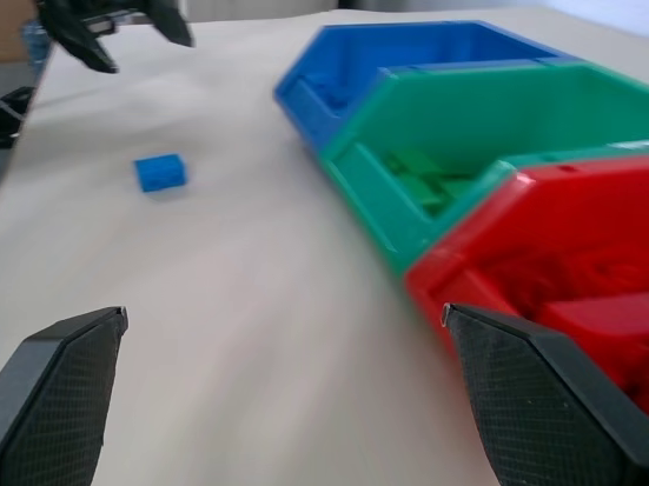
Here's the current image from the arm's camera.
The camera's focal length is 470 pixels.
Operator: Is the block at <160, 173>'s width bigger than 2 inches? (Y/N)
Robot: N.
